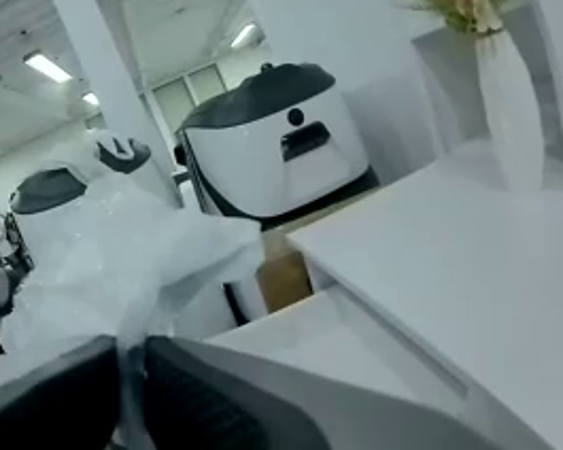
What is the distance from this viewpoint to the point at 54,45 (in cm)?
241.0

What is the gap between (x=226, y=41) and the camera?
4.164 m

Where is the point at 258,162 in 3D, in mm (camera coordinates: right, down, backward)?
(-64, -186, -975)

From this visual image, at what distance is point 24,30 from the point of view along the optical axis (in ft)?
6.178

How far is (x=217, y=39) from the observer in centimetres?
407.3

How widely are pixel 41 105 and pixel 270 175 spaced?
3.814 metres

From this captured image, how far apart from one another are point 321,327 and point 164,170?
0.709 metres

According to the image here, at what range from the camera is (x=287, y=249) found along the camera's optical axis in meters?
0.771

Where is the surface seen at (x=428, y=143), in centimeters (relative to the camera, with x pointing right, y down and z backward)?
(49.0, -24.8, -109.5)

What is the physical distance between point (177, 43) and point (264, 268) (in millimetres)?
4109

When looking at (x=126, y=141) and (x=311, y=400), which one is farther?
(x=126, y=141)

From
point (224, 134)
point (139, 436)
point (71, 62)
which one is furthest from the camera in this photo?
point (71, 62)

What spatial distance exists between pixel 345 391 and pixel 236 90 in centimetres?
99.3

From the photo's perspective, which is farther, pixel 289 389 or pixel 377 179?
pixel 377 179

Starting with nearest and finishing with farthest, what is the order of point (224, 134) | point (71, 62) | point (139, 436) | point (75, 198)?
point (139, 436) < point (75, 198) < point (224, 134) < point (71, 62)

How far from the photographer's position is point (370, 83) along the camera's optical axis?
118.8 centimetres

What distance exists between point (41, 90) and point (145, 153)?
3.566 meters

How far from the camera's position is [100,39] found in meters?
1.321

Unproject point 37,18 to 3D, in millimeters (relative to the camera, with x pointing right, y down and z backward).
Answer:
(-1950, -1831, -1839)

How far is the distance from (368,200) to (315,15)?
957mm

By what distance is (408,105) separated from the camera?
3.551ft

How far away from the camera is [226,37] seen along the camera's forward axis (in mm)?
4123

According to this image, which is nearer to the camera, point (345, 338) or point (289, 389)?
point (289, 389)
